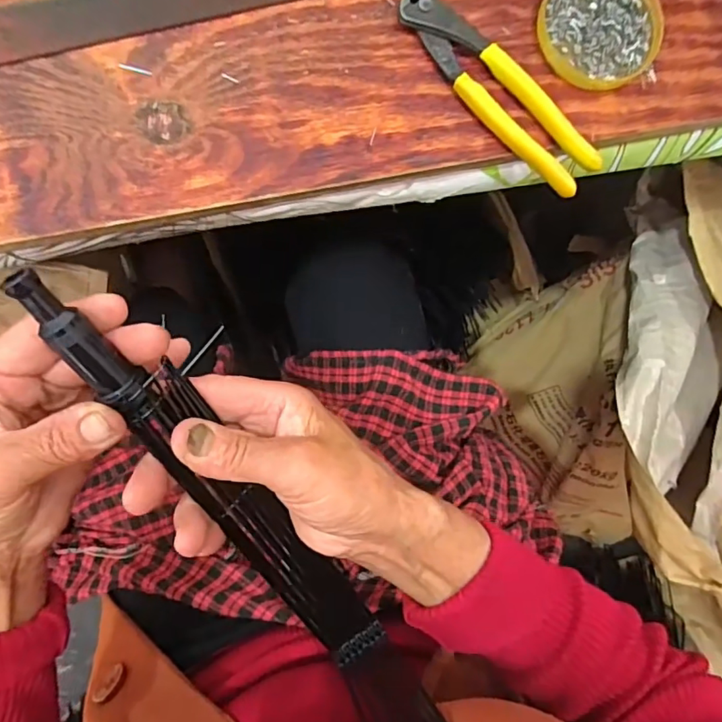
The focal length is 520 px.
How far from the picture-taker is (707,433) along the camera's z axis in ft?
1.909

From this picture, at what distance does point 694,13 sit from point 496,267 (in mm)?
714

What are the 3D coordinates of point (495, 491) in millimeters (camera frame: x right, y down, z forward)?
(113, 111, 438)

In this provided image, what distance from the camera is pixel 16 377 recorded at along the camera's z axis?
0.765ft

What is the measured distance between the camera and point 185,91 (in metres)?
0.330

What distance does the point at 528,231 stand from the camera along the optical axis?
1.158 m

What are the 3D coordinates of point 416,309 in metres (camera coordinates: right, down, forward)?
(0.105, -0.096, 0.984)

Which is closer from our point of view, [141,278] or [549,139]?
[549,139]

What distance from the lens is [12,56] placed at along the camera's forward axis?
1.031 feet

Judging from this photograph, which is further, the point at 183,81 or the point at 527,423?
the point at 527,423

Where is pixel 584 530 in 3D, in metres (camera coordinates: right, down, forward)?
(0.471, 0.359, 1.092)

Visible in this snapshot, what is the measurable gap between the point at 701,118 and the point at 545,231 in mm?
764

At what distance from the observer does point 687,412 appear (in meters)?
0.587

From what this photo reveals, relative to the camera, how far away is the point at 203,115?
1.081 ft

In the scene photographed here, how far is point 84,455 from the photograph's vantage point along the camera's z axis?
22.0 cm

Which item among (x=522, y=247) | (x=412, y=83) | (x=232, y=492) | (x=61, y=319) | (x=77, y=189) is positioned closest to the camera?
(x=61, y=319)

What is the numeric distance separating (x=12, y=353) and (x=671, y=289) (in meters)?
0.639

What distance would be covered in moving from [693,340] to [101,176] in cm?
58.5

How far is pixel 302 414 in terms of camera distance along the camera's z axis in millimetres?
257

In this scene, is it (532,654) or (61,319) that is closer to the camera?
(61,319)

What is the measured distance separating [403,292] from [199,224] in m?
0.663

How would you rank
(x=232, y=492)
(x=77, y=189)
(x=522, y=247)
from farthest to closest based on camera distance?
(x=522, y=247) → (x=77, y=189) → (x=232, y=492)

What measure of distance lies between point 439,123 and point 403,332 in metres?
0.665
